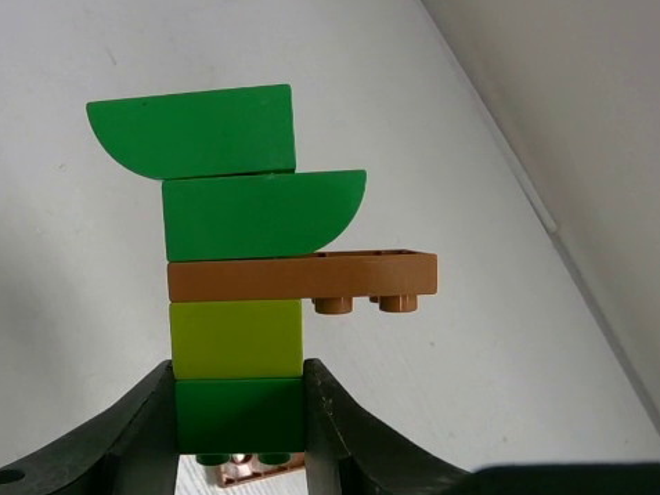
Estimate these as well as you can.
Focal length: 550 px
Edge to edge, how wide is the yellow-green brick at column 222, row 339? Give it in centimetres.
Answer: 2 centimetres.
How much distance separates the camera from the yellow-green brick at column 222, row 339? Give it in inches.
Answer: 5 inches.
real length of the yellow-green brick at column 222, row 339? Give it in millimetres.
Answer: 31 millimetres.
